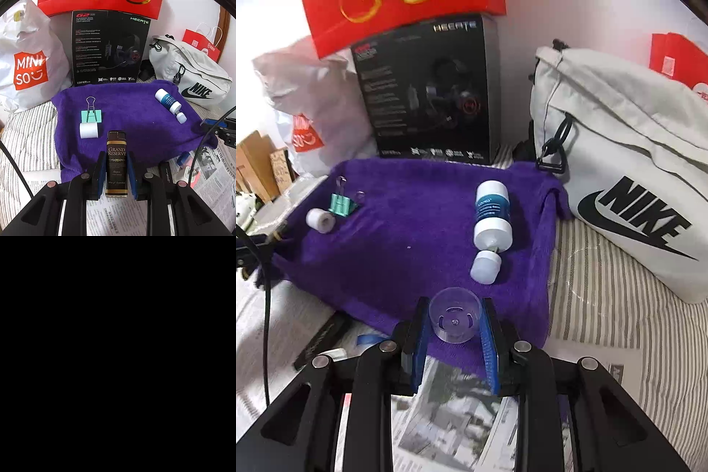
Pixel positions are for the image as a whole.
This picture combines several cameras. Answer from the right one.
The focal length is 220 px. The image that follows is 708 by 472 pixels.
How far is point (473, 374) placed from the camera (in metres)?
0.147

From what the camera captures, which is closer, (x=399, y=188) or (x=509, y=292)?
(x=509, y=292)

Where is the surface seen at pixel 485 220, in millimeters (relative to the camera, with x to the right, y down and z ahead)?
(13, -14, 202)

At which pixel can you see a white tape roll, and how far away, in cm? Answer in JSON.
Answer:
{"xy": [319, 219], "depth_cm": 23.7}

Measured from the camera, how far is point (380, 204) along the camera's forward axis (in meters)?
0.283

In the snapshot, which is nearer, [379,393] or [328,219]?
[379,393]

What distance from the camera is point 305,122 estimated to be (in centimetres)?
25.1

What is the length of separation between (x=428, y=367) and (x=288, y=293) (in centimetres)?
19.8

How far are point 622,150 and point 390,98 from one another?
319 mm

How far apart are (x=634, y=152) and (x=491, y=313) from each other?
0.189 m

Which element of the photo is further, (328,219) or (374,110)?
(374,110)

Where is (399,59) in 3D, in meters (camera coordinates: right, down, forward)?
(-0.095, -0.251, 0.230)

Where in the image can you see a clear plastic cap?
[455,320]

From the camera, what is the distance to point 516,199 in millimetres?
253

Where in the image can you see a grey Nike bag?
(650, 174)

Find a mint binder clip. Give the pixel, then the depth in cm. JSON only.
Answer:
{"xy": [341, 204], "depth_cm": 27.0}

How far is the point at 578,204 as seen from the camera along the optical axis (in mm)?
224

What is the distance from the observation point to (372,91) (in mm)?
276

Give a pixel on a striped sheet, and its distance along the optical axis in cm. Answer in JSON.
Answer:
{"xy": [613, 290], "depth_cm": 18.7}

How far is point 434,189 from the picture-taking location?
289 millimetres

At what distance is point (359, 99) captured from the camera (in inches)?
11.60

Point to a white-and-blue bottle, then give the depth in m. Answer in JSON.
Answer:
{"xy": [493, 215], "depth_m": 0.205}

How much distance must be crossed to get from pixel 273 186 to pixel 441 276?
899mm
